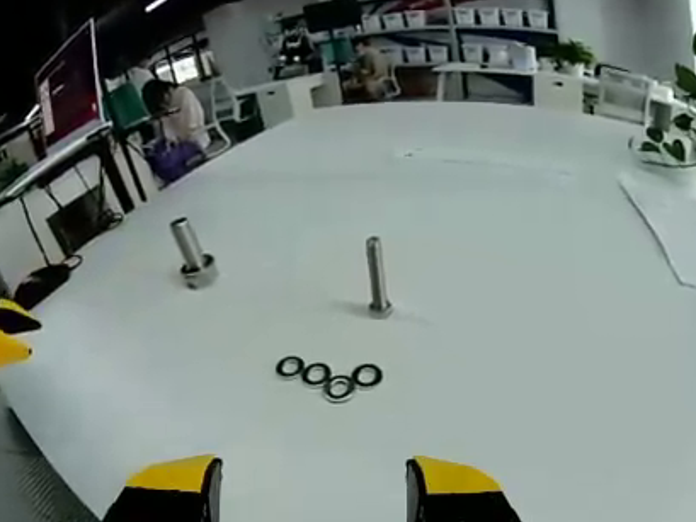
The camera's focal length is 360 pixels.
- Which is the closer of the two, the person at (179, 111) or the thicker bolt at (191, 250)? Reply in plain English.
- In the comparison between the person at (179, 111) and the thicker bolt at (191, 250), the closer to the camera is the thicker bolt.
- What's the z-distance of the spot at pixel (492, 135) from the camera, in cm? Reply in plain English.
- From the viewpoint of this photo, the spot at pixel (492, 135) is 63.9 cm away.
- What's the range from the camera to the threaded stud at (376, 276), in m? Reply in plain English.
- Measured from the camera, the threaded stud at (376, 276) is 0.245 m away.
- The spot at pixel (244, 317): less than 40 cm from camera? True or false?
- True
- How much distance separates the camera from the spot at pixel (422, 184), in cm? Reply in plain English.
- The spot at pixel (422, 184) sits 45.8 cm from the camera.
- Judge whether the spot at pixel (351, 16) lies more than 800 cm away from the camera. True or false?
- False
